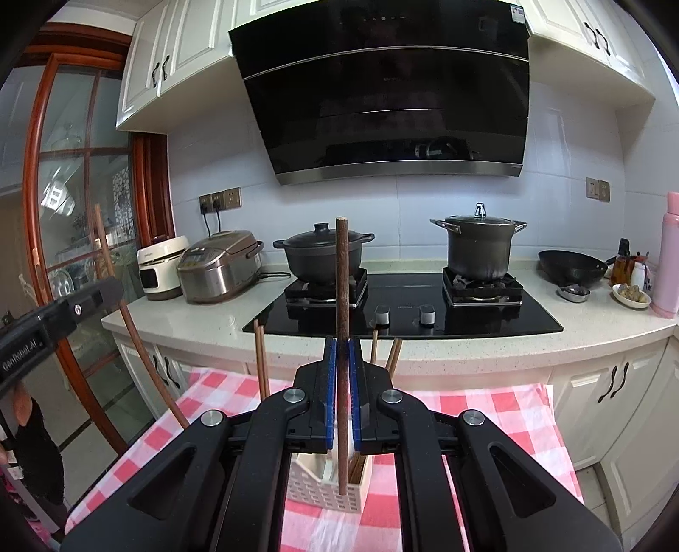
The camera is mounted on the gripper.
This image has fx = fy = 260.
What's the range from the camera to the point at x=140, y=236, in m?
1.089 m
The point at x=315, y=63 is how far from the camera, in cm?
57.4 cm
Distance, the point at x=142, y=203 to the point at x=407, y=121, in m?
1.326 m
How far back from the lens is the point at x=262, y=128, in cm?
75.7 cm
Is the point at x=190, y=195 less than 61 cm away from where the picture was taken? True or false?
False
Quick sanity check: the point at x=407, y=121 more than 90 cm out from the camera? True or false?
False
